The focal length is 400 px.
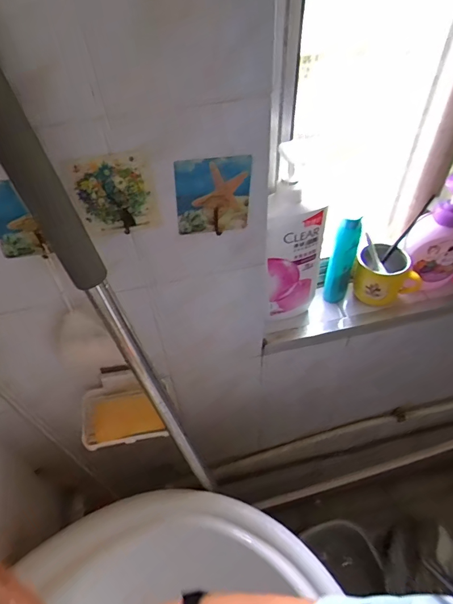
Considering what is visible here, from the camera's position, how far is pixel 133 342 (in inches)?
17.31

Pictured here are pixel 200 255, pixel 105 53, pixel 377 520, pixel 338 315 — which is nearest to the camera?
pixel 105 53

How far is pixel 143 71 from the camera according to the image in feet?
1.03

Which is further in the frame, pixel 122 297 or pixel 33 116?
pixel 122 297

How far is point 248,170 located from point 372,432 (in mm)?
956

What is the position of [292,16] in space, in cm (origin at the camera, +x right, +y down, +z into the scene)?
(6.7, -29.1, 40.5)

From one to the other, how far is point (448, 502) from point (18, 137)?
1716mm

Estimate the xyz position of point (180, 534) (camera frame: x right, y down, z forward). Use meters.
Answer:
(-0.070, 0.351, 0.598)

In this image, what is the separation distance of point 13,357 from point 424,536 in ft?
3.59

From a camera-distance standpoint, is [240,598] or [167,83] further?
[240,598]

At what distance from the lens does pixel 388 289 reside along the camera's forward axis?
64.9cm

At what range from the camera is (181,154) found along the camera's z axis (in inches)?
14.63

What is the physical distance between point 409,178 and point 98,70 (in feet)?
1.60

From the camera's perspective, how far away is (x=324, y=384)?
0.92m

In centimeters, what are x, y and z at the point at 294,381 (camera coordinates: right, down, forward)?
(15.7, 18.5, 91.8)

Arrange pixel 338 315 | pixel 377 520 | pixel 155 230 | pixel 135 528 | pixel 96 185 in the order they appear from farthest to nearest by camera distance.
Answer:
pixel 377 520, pixel 338 315, pixel 135 528, pixel 155 230, pixel 96 185

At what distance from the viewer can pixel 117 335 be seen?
0.42 m

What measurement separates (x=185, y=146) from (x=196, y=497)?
20.92 inches

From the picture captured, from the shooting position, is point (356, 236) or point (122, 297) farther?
point (356, 236)

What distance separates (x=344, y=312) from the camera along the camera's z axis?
2.222ft

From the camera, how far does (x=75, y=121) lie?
0.33 meters

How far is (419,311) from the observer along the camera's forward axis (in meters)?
0.71

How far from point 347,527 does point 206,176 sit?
1163mm
